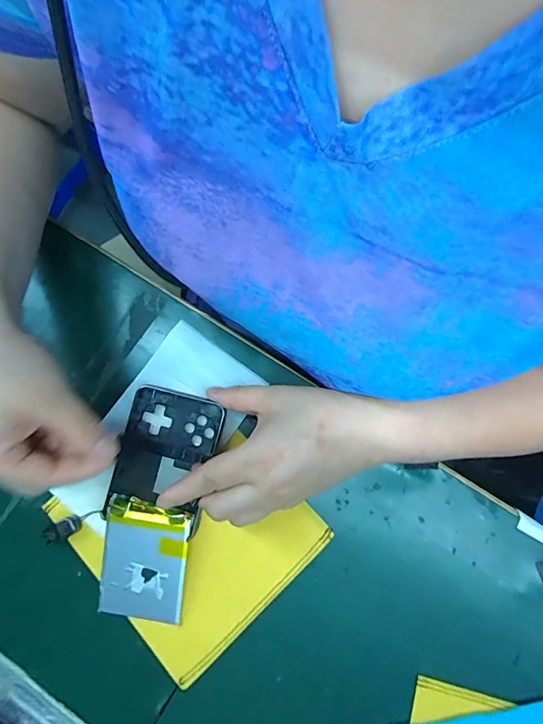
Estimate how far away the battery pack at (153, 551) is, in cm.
29.7
